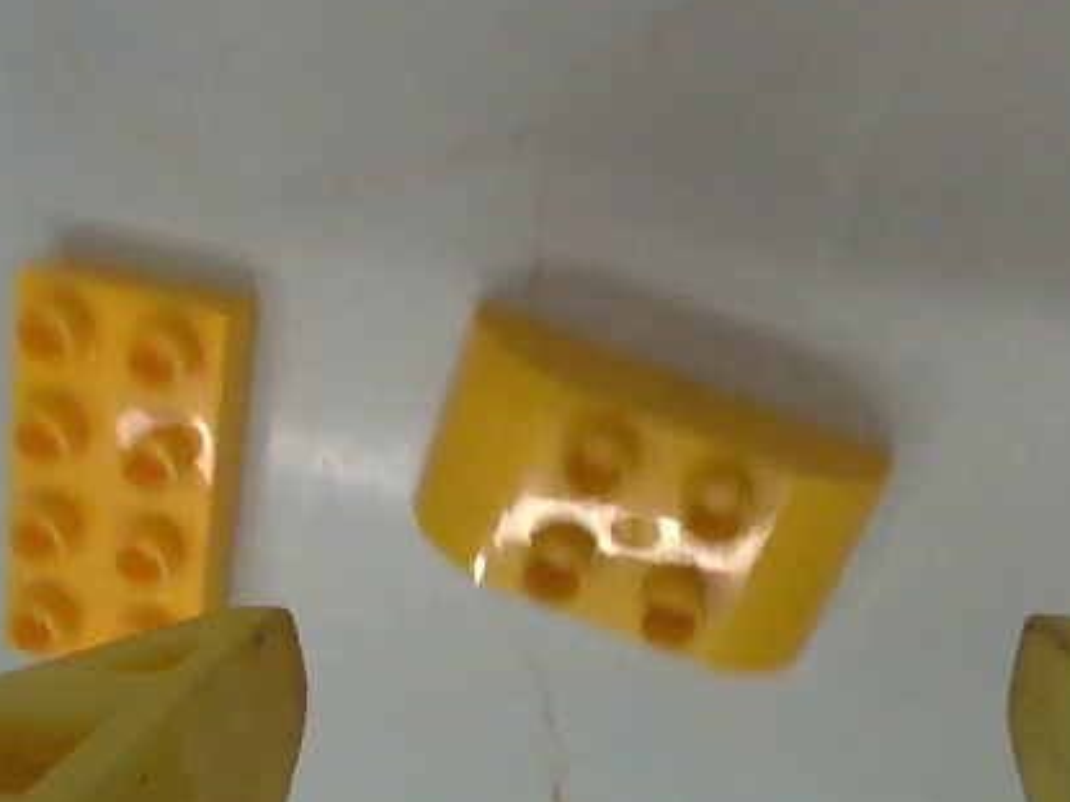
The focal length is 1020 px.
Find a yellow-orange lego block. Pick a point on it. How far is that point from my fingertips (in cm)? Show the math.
Where the fingertips would meet: pixel (661, 661), depth ~ 9.4 cm
Yellow-orange lego block: pixel (596, 486), depth ~ 12.9 cm
Ahead = object depth - fingertip depth = 12.9 - 9.4 = 3.5 cm
Right of the fingertips ~ -0.8 cm
Down from the fingertips ~ -1.0 cm
Total distance = sqrt(ahead**2 + right**2 + down**2) = sqrt(3.5**2 + (-0.8)**2 + (-1.0)**2) = 3.7 cm
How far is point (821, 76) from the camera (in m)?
0.133
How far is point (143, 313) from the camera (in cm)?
14.0
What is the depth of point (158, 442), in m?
0.144
